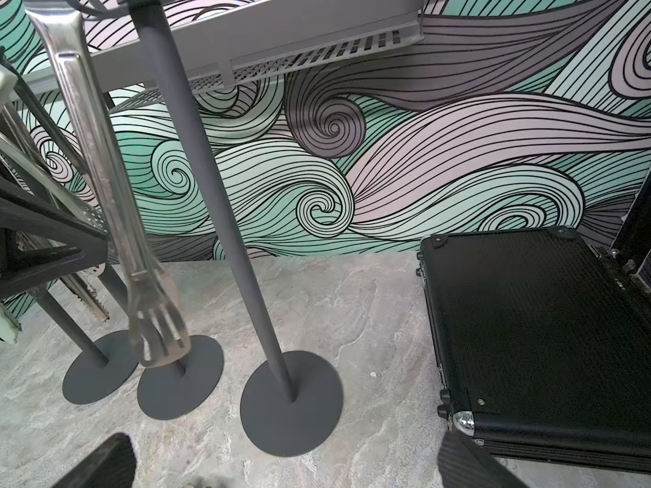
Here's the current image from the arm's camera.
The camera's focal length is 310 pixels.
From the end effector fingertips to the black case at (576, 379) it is 369 millimetres.
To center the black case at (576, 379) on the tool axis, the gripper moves 295 millimetres to the right and 140 millimetres down.
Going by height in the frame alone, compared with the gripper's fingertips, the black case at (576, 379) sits higher.
